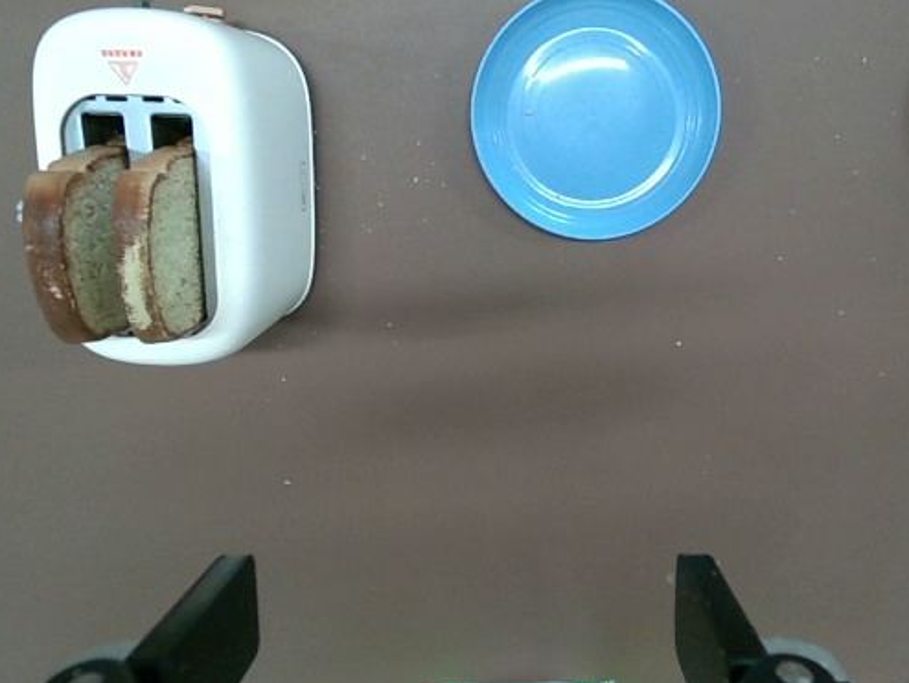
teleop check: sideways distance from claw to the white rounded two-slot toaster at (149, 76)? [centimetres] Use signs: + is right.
-20.6
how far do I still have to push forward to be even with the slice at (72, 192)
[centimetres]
22.4
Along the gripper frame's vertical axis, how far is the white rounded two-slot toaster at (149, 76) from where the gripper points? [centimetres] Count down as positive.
-17.2
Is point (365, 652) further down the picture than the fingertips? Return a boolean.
True
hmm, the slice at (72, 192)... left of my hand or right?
left
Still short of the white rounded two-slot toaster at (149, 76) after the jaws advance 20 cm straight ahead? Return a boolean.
True
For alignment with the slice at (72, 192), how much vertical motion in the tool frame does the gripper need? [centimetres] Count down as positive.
-10.1
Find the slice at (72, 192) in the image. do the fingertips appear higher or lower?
Lower
